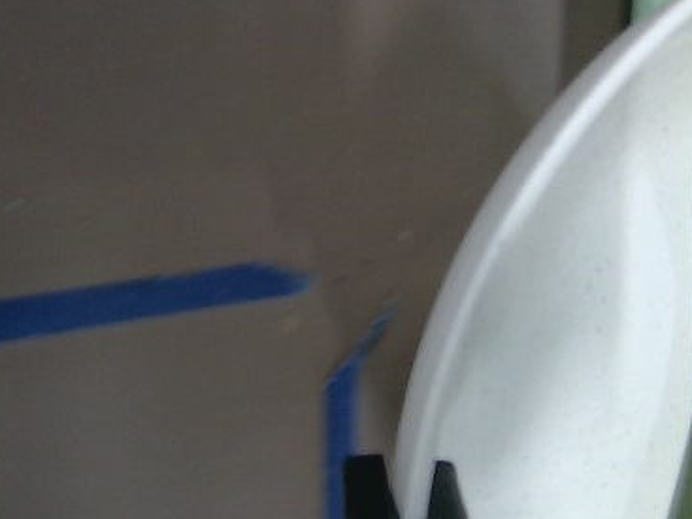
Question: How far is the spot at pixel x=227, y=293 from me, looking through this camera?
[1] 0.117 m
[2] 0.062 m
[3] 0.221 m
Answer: [3] 0.221 m

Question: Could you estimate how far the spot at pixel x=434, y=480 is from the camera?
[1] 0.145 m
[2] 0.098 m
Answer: [1] 0.145 m

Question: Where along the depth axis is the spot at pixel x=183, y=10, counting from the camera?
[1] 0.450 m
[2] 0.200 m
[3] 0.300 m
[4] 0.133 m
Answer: [2] 0.200 m

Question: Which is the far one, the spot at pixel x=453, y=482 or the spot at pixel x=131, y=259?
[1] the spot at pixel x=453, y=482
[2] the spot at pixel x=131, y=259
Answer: [2] the spot at pixel x=131, y=259

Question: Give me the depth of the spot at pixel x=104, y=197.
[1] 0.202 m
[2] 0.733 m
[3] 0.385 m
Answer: [1] 0.202 m

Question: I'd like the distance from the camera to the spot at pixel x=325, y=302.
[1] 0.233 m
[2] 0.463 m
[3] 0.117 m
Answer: [1] 0.233 m

